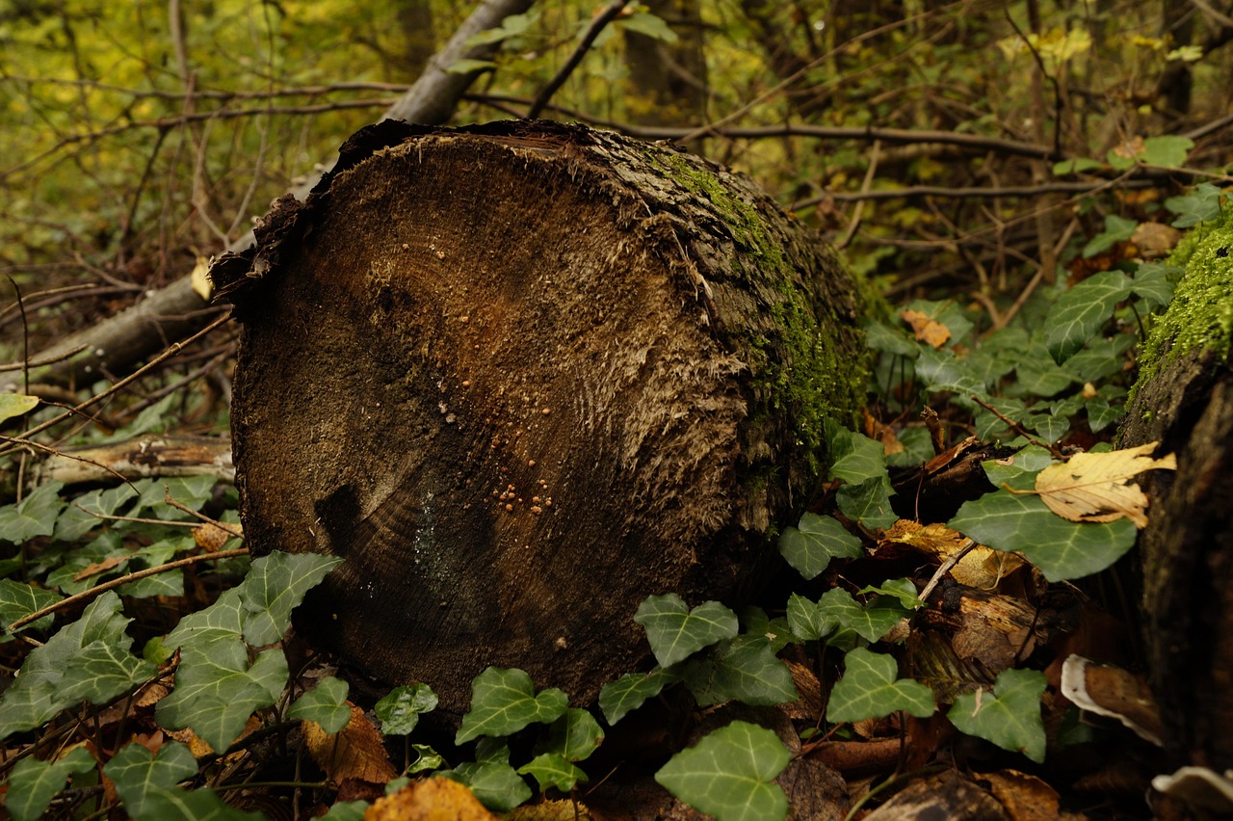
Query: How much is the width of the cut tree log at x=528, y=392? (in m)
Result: 0.305 meters
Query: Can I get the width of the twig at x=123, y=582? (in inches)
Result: 0.2 inches
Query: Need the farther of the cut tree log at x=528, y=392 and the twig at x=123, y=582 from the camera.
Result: The twig
